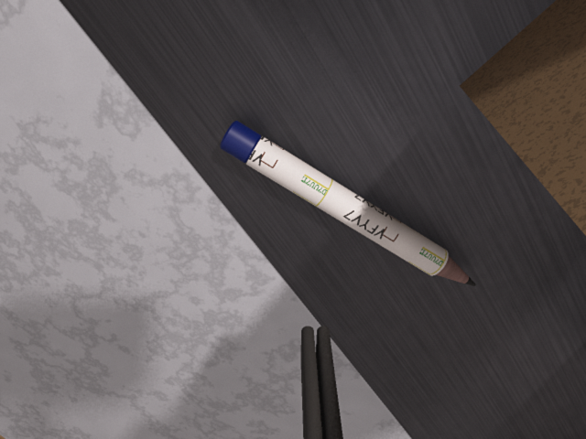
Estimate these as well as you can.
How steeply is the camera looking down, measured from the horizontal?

Roughly 58°

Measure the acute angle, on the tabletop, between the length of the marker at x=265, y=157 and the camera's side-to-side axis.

Roughly 30°

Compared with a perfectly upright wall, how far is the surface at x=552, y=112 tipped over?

Roughly 0°

